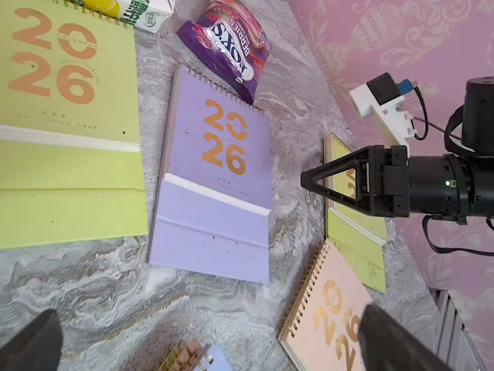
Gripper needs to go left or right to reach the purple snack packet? Right.
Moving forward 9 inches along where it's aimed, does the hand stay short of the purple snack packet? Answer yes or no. Yes.
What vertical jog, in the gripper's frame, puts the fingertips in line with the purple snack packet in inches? Up: 1.1 inches.
